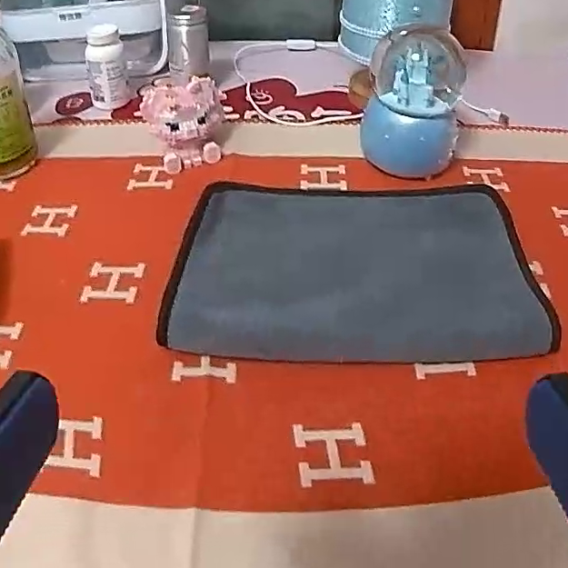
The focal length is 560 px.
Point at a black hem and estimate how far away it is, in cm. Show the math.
Position in the image: (353, 276)
Edges: (172, 272), (534, 274)
Size in the image = sqrt((534 - 172)**2 + (274 - 272)**2) = 362 px
Real size ~ 30.0 cm
Depth = focal length * real size / size in the image = 560 * 30.0 / 362 = 46.4 cm
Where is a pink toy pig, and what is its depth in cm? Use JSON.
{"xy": [185, 117], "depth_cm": 54.2}
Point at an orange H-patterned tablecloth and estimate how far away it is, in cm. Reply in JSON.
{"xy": [335, 449], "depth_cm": 33.8}
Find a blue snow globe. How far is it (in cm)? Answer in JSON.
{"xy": [413, 122], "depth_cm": 52.6}
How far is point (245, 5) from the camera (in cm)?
86.7
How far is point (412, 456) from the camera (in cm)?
33.2
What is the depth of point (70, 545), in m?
0.275
